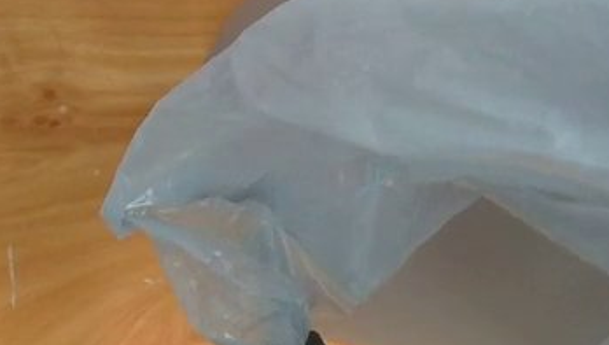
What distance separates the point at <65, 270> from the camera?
The estimated depth of the point at <65, 270> from the camera is 29.7 cm.
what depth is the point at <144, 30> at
The distance between the camera and the point at <144, 30> comes out to 32.3 cm.
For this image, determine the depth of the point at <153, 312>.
Measured from the camera, the point at <153, 312> is 31.1 cm away.
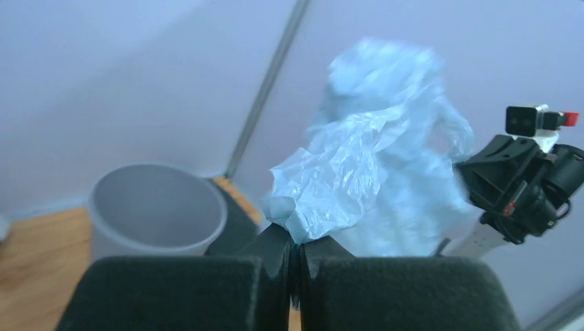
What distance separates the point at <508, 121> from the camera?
The estimated depth of the point at <508, 121> from the camera is 38.9 cm.
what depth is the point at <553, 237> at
The distance between the camera and the point at <553, 237> comes out to 62.9 cm.
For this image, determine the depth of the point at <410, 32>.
Measured from the camera, the point at <410, 32> is 73.6 cm away.
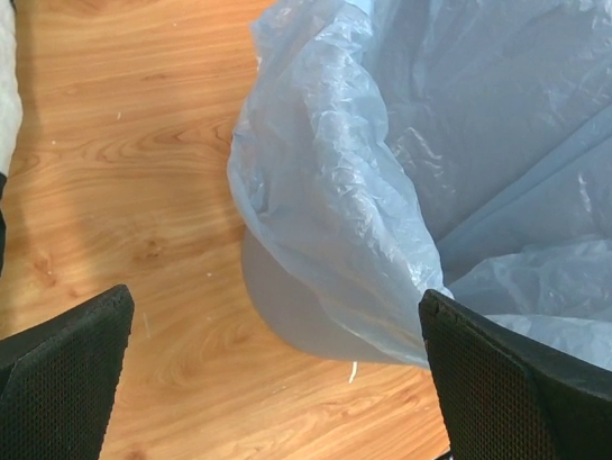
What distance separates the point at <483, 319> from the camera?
The estimated depth of the point at <483, 319> from the camera is 11.3 cm.
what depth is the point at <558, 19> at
The distance between the camera and the point at <558, 19> comes out to 30.7 cm.
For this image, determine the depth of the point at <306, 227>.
Measured from the camera, the point at <306, 227> is 22.7 cm away.
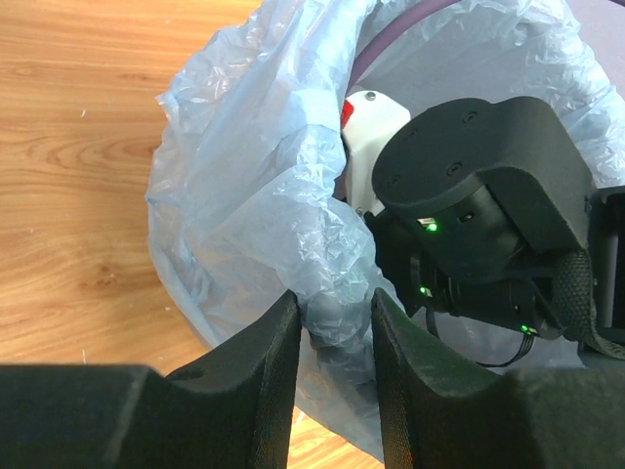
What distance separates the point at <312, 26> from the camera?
The estimated depth of the point at <312, 26> from the camera is 14.5 cm.
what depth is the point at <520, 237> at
The distance between the camera and the point at <520, 237> comes out to 16.1 cm.
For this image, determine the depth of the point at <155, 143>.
Measured from the camera, the point at <155, 143> is 38.2 cm away.
